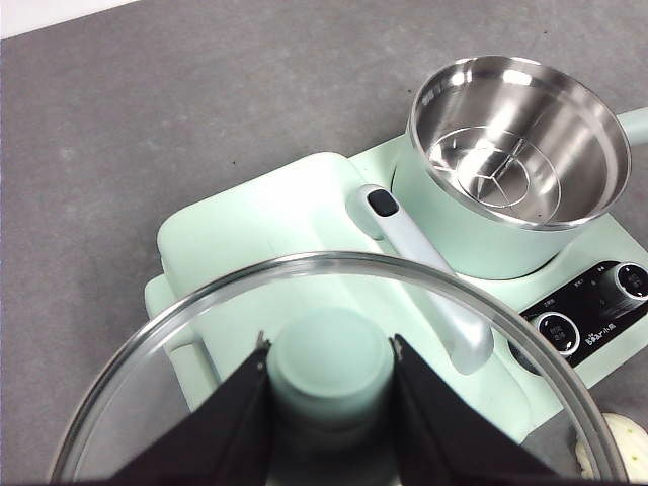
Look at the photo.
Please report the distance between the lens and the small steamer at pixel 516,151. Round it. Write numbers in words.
Forty centimetres.
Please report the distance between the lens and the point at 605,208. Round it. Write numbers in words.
Thirty-one centimetres.
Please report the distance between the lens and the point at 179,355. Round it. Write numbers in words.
Thirty-one centimetres.
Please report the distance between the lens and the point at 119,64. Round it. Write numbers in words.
Fifty-three centimetres.
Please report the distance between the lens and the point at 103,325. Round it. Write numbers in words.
Thirty-eight centimetres.
